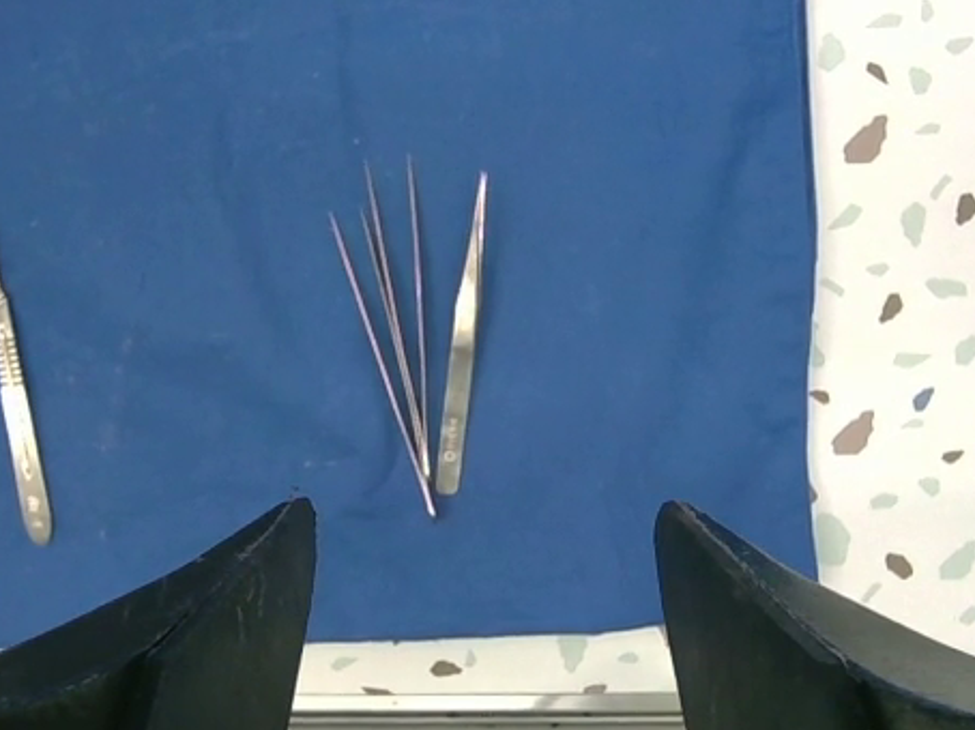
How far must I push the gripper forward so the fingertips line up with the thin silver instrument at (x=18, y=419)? Approx. 14.7 centimeters.
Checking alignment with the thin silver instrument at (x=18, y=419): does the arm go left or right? Left.
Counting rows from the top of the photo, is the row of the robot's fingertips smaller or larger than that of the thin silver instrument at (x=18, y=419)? Larger.
